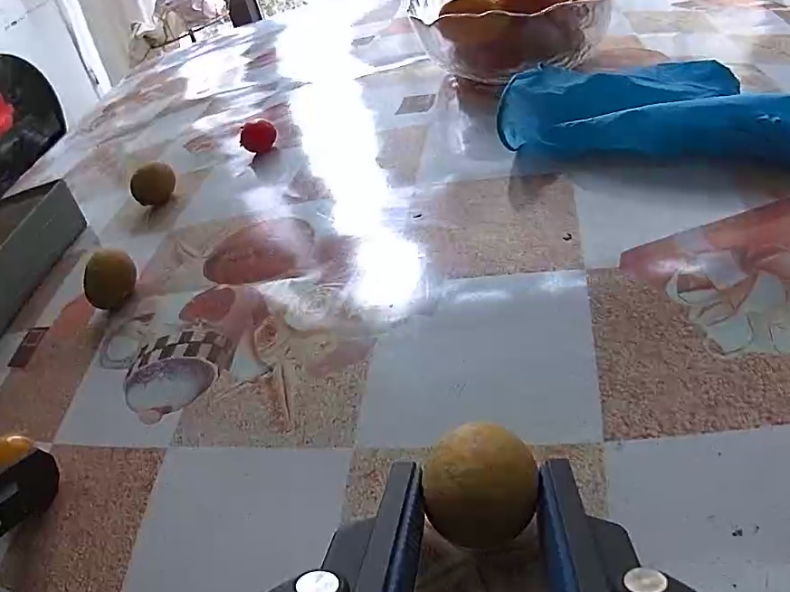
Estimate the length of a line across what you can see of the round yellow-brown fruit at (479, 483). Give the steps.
True span ≈ 2.7 cm
Edges: (479, 423), (479, 550)
Span in the image = 550 - 423 = 127 px
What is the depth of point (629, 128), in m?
0.21
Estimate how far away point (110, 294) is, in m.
0.21
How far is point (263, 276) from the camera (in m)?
0.21
